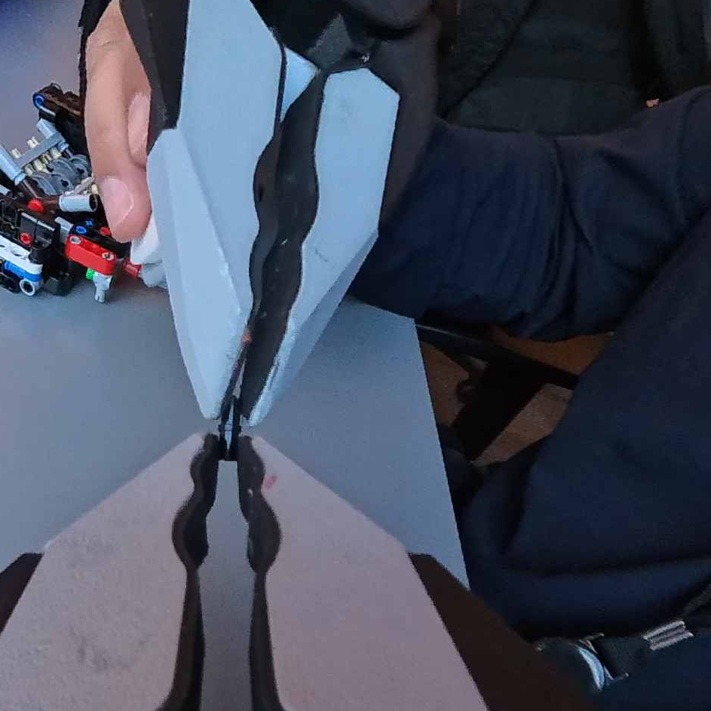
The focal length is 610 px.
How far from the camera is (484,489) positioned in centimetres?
38.5

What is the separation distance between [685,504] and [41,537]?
0.262 m

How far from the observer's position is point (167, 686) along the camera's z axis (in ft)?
0.208

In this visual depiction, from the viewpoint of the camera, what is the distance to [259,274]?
0.170 m

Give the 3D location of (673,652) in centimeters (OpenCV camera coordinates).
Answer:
(12.2, 11.9, 24.7)

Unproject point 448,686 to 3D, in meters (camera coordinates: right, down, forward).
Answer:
(0.011, 0.041, 0.071)

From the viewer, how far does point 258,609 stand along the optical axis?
8.2 cm

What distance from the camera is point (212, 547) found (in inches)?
8.68

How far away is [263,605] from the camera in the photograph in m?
0.082

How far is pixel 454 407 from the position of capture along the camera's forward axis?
149.7cm

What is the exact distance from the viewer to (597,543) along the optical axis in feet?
0.975

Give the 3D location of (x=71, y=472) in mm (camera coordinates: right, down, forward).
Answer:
(-109, 45, 213)

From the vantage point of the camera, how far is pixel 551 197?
0.411m
